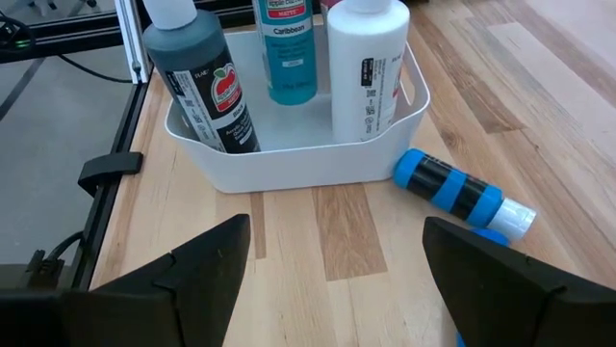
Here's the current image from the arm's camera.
Is the cap @ (514, 217)'s pixel x-coordinate greater than half the image width?
yes
If one sentence says the cap @ (514, 217) is not left of centre and another says the cap @ (514, 217) is not right of centre, which sentence is wrong, the second or the first?
the second
